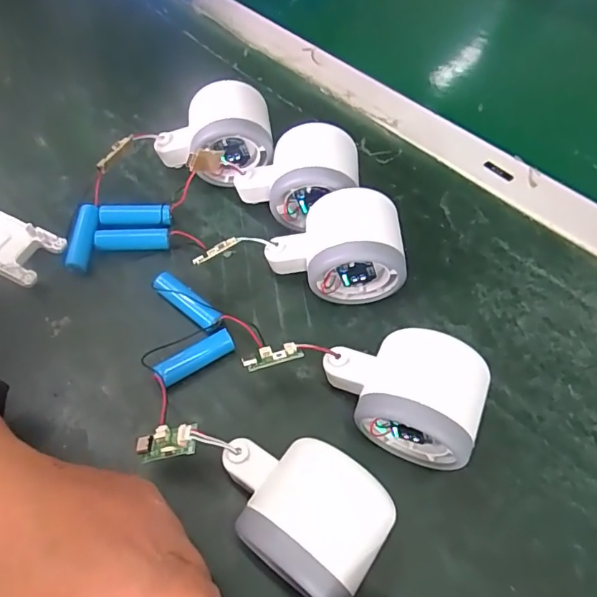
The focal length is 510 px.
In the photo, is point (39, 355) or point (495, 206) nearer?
point (39, 355)

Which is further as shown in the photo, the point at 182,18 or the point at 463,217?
the point at 182,18

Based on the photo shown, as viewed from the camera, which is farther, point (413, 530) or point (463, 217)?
point (463, 217)

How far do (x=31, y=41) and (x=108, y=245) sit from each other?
0.272 metres

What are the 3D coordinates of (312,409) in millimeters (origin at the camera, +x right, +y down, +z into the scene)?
(7, 64, 303)

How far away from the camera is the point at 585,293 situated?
0.350 m

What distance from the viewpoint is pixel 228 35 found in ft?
1.420

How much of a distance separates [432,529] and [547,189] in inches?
10.12

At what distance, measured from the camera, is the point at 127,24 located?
0.457m

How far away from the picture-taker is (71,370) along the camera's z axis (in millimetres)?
304

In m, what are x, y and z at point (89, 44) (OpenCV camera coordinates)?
(-0.197, -0.240, 0.448)

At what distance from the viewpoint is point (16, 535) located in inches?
7.24

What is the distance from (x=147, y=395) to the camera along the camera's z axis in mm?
302

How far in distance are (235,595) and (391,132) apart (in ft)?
1.103

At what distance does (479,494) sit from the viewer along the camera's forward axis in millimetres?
288

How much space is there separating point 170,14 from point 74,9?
111 mm

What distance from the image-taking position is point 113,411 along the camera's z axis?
0.297 m

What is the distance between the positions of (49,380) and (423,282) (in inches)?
9.66

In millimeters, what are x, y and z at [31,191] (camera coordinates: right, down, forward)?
(-198, -80, 358)

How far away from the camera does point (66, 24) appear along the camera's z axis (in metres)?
0.468

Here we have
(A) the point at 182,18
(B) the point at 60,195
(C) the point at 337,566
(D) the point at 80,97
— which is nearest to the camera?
(C) the point at 337,566

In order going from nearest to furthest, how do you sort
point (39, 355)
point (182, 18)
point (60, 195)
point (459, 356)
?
point (459, 356) → point (39, 355) → point (60, 195) → point (182, 18)

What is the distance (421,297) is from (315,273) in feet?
0.276
